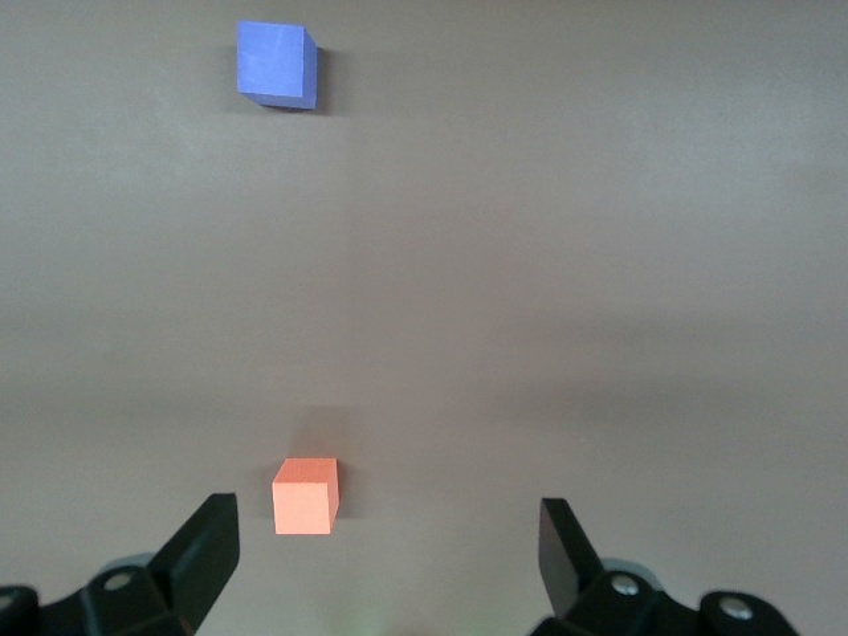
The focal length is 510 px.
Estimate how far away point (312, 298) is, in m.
0.567
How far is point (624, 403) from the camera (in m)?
0.600
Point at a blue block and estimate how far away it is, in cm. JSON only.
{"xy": [278, 53], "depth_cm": 45.8}
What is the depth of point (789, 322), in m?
0.581
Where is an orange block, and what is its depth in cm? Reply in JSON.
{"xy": [305, 489], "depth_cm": 55.6}
